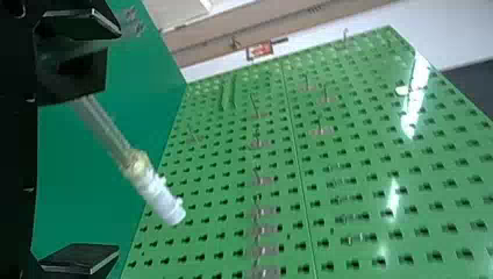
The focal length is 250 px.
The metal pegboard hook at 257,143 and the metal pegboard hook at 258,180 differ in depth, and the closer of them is the metal pegboard hook at 258,180.
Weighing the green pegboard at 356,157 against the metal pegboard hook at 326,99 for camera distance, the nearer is the green pegboard.
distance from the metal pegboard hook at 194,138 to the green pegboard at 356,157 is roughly 22.6 inches
